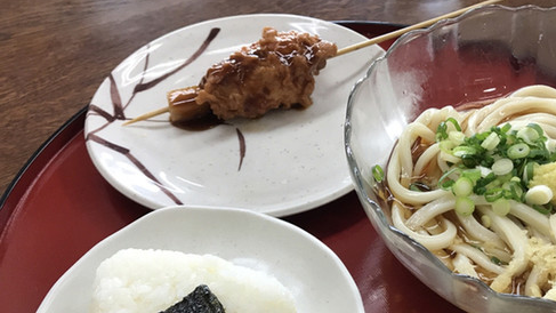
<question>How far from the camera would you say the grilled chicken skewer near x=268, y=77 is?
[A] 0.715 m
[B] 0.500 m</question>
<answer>B</answer>
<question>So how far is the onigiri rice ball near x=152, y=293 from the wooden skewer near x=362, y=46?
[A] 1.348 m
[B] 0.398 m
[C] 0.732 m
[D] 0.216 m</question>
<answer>D</answer>
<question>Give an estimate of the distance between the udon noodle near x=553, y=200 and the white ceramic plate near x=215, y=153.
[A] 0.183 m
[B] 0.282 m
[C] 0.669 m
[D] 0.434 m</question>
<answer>A</answer>
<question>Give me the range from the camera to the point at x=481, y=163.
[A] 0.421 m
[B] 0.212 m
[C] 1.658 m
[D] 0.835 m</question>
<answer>A</answer>
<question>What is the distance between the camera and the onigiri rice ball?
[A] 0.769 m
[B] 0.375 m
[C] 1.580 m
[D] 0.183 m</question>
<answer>B</answer>
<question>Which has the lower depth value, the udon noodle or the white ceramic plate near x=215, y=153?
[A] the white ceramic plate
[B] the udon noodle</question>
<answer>B</answer>
